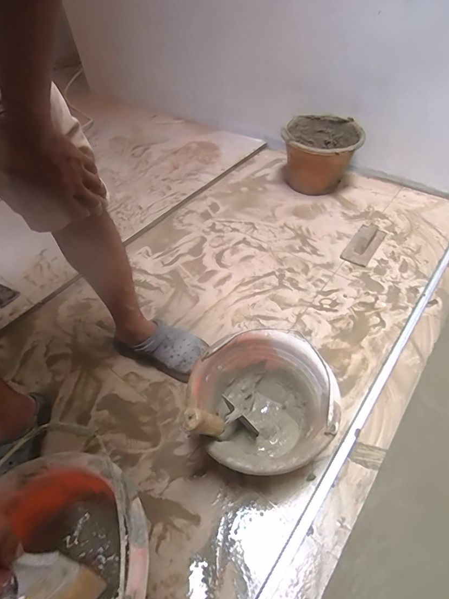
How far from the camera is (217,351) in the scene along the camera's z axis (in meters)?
0.626

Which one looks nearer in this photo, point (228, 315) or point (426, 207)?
point (228, 315)

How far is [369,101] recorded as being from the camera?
1153 millimetres

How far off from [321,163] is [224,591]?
122.5 centimetres

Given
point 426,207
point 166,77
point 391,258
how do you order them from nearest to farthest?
1. point 391,258
2. point 426,207
3. point 166,77

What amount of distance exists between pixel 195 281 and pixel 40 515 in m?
0.632

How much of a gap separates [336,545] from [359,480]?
0.385ft

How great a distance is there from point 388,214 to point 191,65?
1.131m

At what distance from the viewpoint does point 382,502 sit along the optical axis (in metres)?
0.641

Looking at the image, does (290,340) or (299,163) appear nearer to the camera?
(290,340)

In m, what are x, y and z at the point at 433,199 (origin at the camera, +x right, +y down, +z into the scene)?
(0.748, -0.360, 1.195)

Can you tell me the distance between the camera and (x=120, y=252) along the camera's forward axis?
656mm

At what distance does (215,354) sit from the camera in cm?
62.4

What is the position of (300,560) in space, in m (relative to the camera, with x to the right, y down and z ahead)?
(0.126, 0.430, 0.550)

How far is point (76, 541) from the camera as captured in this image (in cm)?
51.7

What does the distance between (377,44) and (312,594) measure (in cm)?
140.7

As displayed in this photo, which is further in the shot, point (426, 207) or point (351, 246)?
point (426, 207)

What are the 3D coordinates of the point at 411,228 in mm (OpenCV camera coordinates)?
(616, -235, 1102)

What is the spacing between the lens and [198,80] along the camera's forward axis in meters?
1.554

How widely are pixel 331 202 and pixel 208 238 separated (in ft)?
1.515

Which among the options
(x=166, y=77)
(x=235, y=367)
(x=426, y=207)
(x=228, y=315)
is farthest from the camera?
(x=166, y=77)

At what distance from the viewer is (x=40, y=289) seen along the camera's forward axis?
0.959m

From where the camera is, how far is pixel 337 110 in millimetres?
1256
